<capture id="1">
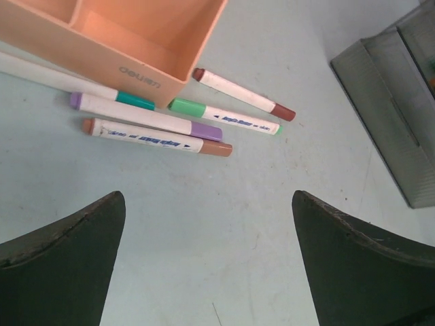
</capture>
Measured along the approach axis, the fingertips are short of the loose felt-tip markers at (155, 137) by eight centimetres.
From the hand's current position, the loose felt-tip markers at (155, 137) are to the left.
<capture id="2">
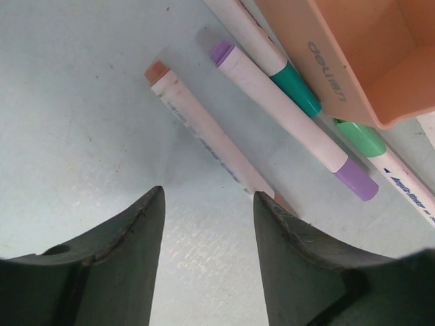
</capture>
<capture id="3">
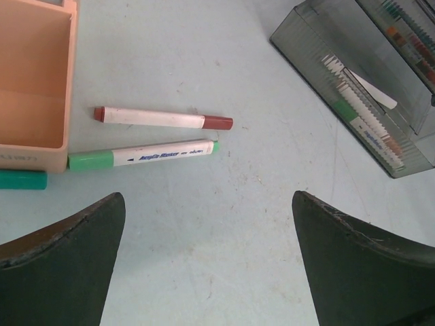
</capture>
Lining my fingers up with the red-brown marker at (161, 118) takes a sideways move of four centimetres left.
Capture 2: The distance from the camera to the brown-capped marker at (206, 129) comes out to fifteen centimetres.
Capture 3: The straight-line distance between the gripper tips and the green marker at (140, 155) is ten centimetres.
